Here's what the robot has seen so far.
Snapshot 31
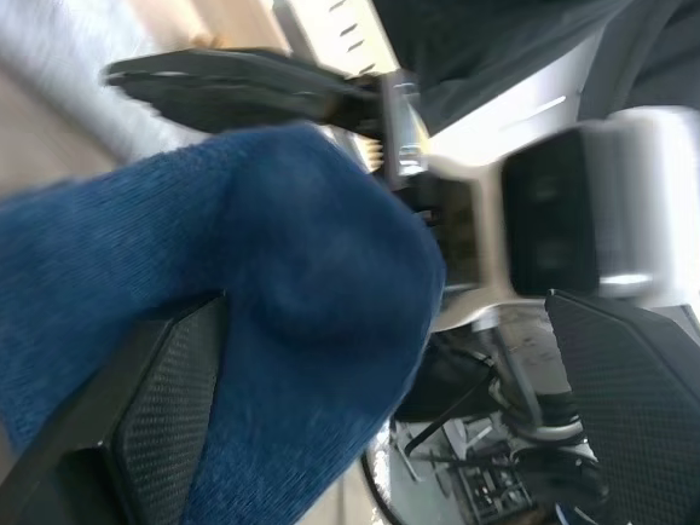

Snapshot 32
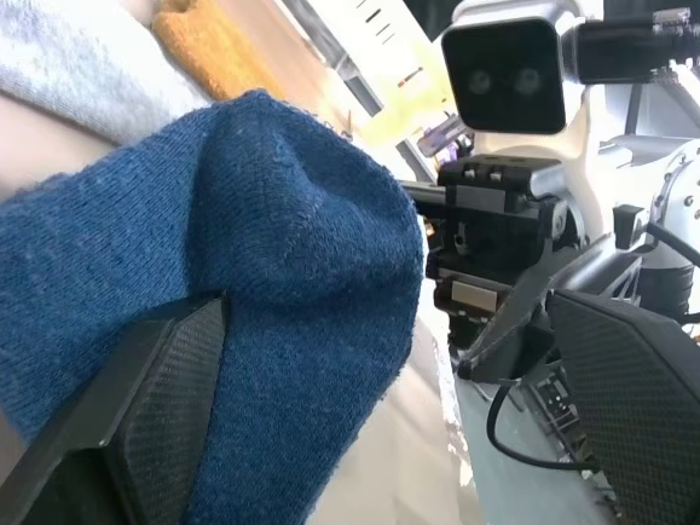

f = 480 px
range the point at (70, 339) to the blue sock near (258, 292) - 4 cm.
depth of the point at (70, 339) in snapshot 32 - 8 cm.
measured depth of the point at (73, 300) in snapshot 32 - 8 cm.
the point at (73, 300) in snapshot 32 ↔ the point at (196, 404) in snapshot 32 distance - 3 cm.
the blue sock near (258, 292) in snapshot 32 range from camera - 10 cm.
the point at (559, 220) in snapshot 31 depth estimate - 11 cm.
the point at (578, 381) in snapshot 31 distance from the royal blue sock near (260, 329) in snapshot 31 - 6 cm.
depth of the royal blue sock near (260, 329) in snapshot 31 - 10 cm.
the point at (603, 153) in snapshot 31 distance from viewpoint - 10 cm.
